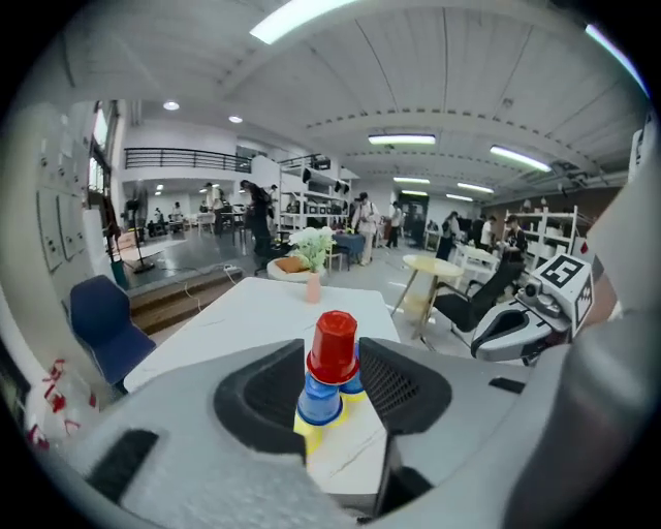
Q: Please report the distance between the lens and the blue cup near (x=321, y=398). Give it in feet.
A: 0.5
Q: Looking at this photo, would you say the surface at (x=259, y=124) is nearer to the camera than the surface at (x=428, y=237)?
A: yes
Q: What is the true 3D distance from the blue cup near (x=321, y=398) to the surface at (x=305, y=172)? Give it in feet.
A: 9.7
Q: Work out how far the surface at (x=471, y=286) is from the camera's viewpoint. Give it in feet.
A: 4.2
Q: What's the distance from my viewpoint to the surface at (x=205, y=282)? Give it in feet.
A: 5.6
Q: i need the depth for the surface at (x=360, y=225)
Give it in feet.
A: 10.8
